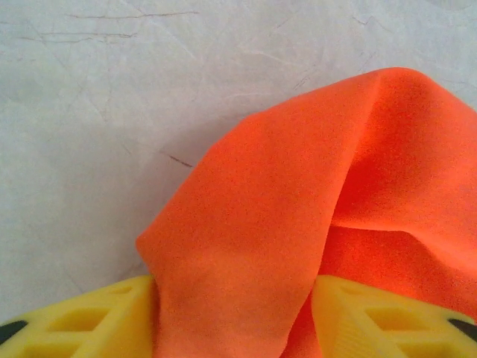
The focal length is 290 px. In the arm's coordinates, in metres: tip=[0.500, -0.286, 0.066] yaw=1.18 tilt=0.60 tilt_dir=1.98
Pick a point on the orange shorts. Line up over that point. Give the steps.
Orange shorts: pixel (254, 224)
Where the gripper would land: (236, 291)
Offset right in the image ≈ -0.001 m
Offset up in the image ≈ 0.023 m
Image right, in the arm's axes = (cos(yaw), sin(yaw)) = (cos(1.18), sin(1.18)) = (0.381, 0.925)
Image up, in the arm's axes = (-sin(yaw), cos(yaw)) = (-0.925, 0.381)
Move = offset right * image right + offset up * image up = -0.001 * (0.381, 0.925) + 0.023 * (-0.925, 0.381) = (-0.022, 0.008) m
Target = tip + move = (0.500, -0.286) + (-0.022, 0.008) = (0.478, -0.278) m
Distance to move = sqrt((-0.022)^2 + 0.008^2) = 0.023 m
Already lined up (within 0.02 m)? 0.023 >= 0.02, so no
